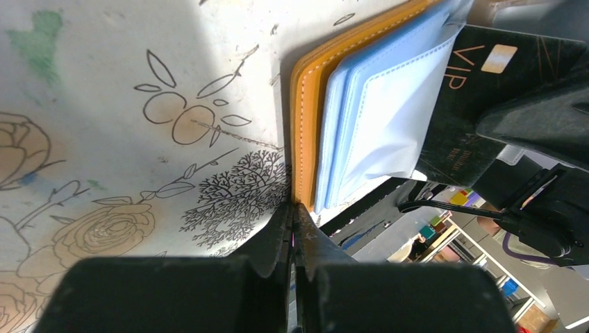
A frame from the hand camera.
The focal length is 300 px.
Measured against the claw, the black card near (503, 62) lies right.
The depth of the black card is 121 millimetres.
